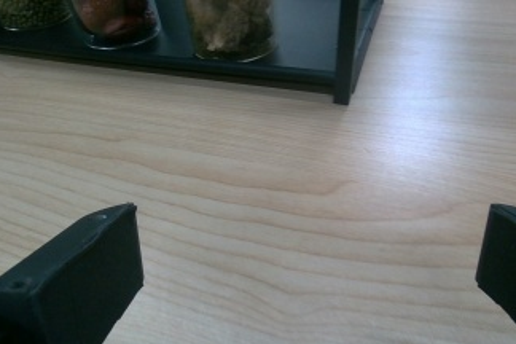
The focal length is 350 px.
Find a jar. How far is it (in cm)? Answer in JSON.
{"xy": [231, 24], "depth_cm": 23.2}
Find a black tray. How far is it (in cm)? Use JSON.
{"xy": [324, 27], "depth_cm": 28.2}
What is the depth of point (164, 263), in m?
0.14
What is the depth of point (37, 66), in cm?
27.8
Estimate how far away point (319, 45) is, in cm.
25.9
